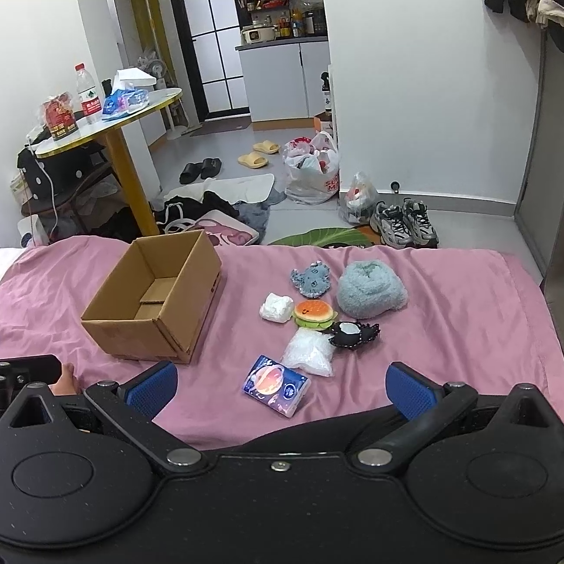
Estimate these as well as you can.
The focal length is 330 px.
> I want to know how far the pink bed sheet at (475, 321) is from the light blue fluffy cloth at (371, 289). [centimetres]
17.0 centimetres.
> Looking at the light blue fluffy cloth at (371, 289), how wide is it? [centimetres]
9.4 centimetres.
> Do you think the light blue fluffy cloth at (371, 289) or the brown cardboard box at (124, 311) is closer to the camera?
The light blue fluffy cloth.
